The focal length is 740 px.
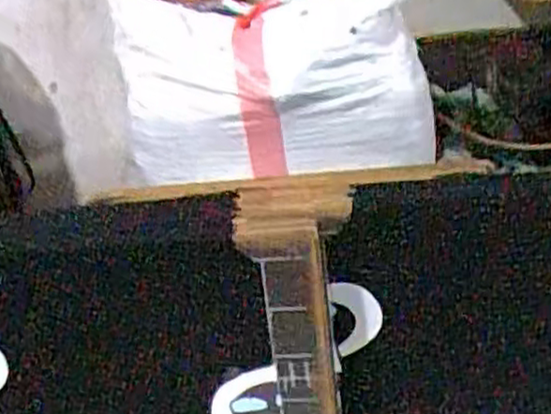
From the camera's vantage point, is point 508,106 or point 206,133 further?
point 508,106

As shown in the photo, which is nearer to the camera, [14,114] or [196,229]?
[196,229]

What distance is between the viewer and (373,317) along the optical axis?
4.632 feet

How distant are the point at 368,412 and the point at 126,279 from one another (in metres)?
0.575

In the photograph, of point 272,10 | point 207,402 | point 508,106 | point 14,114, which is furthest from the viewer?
point 14,114

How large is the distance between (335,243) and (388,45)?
0.366 metres

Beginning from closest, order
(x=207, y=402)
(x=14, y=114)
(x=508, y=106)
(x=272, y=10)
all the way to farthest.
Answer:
(x=272, y=10)
(x=207, y=402)
(x=508, y=106)
(x=14, y=114)

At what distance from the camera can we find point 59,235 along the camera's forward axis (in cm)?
140.2

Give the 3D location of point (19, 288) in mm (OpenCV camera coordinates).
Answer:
(-492, 155, 1418)

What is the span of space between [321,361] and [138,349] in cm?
35.1

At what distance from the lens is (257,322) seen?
1373mm

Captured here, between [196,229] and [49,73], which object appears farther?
[49,73]

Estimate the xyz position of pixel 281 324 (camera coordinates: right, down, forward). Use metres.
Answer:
(0.011, 0.216, 1.364)

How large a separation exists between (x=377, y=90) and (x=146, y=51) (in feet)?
1.431

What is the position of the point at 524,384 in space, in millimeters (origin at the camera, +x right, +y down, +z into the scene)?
(497, 354, 1483)

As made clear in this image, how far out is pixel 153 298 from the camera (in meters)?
1.399

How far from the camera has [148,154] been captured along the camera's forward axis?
1.499 metres

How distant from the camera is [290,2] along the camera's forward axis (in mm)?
1368

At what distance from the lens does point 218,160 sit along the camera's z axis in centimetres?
142.6

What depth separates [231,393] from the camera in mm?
1432

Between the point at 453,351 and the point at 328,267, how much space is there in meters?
0.324

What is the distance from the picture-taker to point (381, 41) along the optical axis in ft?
4.276

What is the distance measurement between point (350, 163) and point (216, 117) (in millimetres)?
277
